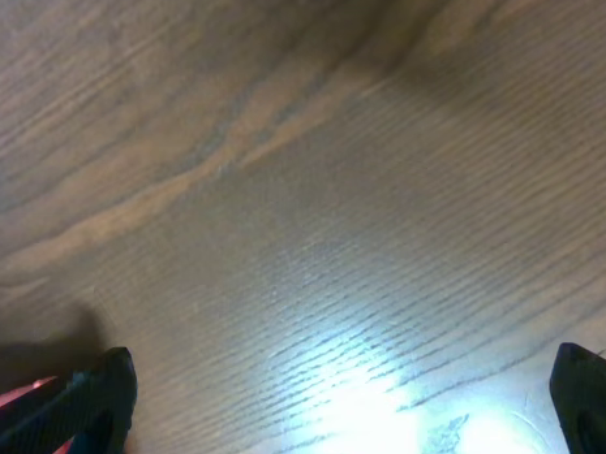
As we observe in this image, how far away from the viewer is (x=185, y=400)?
0.261m

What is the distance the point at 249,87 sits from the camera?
0.232m

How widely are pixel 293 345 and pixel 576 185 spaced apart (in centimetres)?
17.4

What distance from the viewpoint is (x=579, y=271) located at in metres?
0.206

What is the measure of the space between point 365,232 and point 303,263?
0.039 meters

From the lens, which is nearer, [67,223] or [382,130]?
[382,130]

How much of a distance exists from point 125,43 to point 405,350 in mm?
232

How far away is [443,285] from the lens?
22.2 centimetres

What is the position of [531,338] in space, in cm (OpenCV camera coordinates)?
(12.2, 6.0, 21.5)

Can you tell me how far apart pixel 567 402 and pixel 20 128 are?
30.2 centimetres

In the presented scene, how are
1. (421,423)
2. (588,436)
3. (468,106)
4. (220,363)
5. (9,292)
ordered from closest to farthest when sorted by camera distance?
1. (588,436)
2. (468,106)
3. (421,423)
4. (220,363)
5. (9,292)

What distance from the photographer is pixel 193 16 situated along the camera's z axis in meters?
0.234

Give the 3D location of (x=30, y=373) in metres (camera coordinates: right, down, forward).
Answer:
(-0.172, 0.093, 0.282)

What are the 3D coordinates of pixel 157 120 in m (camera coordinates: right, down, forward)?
(-0.081, -0.060, 0.245)

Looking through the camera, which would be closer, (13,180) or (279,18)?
(279,18)

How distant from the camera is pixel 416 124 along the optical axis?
21.6cm

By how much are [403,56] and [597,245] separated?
13.9 cm

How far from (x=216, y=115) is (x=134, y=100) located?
0.049 meters

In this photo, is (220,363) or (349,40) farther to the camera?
(220,363)

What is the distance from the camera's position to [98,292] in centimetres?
26.5

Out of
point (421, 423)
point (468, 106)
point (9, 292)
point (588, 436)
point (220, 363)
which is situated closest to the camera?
point (588, 436)

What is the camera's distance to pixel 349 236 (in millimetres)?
229

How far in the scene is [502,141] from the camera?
0.207 metres
